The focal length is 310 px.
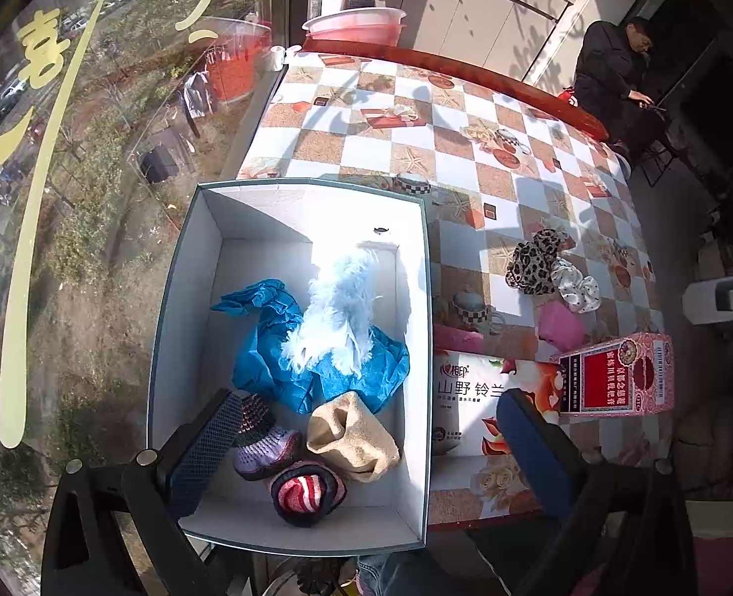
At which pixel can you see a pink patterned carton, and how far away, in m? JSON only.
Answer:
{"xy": [619, 373], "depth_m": 0.211}

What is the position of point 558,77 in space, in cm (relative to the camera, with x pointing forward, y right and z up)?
(117.0, 113.4, 132.2)

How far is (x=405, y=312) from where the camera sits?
0.288 m

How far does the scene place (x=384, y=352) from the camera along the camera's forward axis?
0.837 ft

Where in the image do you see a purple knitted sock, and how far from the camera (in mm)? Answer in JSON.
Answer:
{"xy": [268, 450], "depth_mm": 216}

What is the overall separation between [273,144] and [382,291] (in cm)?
25.5

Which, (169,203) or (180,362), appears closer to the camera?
(180,362)

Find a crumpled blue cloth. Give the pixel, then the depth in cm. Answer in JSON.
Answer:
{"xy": [273, 358], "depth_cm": 25.6}

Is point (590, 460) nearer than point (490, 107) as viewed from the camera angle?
Yes

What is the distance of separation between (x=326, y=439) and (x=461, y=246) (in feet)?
0.881

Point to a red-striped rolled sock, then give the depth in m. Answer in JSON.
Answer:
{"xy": [305, 495], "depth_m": 0.196}

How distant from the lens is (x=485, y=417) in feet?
0.767

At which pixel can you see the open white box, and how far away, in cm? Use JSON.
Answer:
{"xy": [297, 200], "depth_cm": 26.6}

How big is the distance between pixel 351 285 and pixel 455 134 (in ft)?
1.146

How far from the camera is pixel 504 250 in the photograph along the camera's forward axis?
1.216ft

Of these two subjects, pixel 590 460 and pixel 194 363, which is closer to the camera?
pixel 590 460

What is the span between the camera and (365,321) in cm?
23.2

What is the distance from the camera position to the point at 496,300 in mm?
345

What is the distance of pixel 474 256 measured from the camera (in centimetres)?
35.9

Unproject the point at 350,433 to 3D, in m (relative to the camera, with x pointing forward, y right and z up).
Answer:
(0.219, -0.013, -0.105)

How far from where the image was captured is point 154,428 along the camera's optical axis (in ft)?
0.540

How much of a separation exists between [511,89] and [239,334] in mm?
975

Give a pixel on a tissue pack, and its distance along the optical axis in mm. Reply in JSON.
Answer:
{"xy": [468, 393], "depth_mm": 238}
